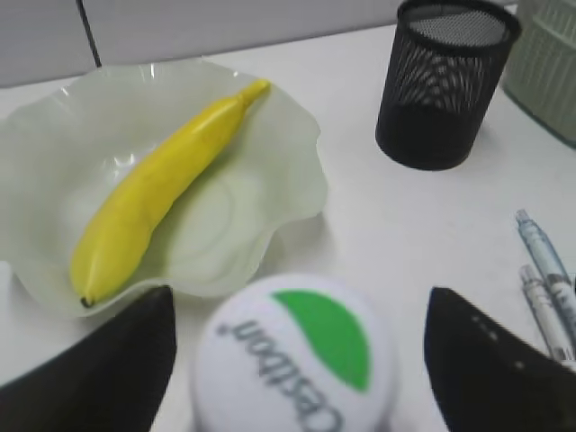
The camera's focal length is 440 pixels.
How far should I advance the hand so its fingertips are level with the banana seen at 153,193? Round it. About 6 in.
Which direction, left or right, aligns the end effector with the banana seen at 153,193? Left for the banana seen at 153,193.
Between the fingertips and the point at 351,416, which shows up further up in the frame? The fingertips are further up in the frame.
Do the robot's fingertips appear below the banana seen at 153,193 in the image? Yes.
